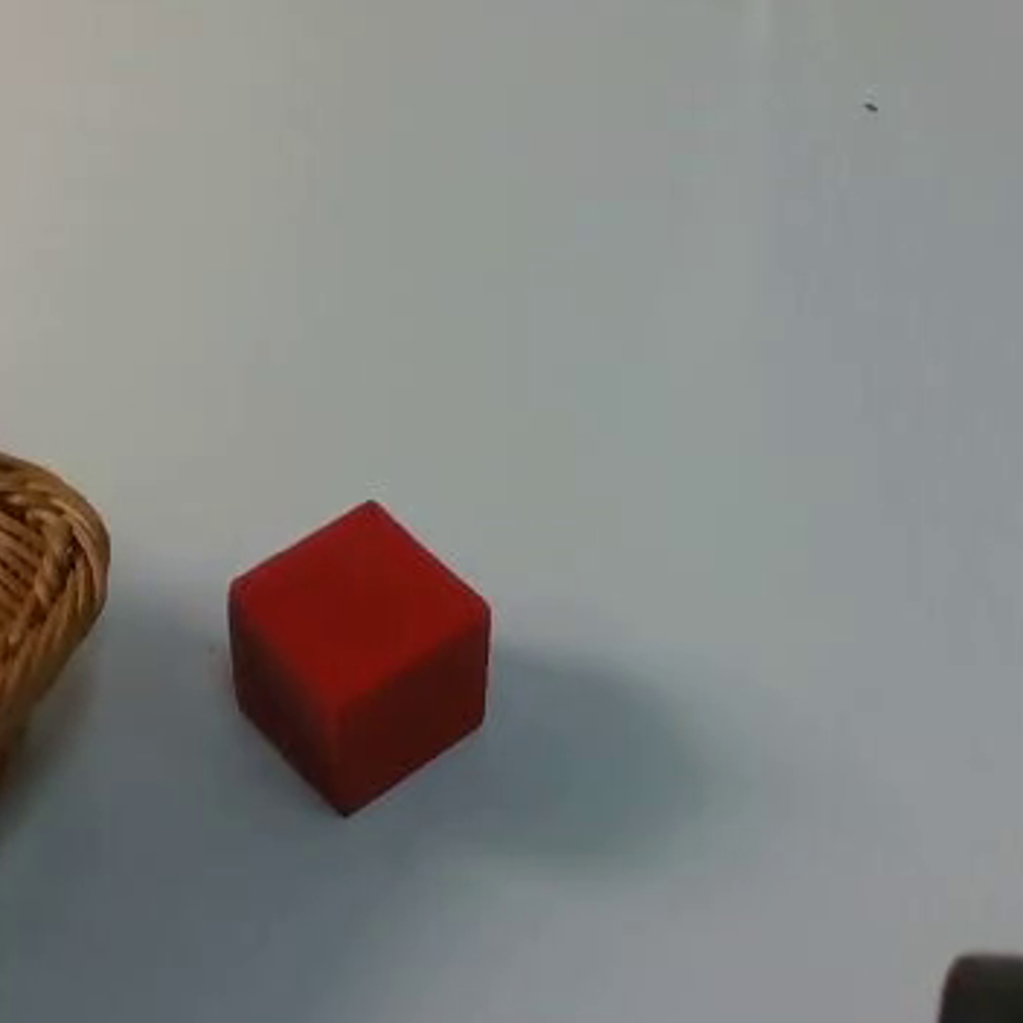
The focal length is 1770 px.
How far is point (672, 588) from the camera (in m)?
0.524
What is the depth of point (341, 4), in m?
0.735
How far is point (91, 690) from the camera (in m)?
0.498
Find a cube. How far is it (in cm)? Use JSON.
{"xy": [361, 655], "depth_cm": 44.1}
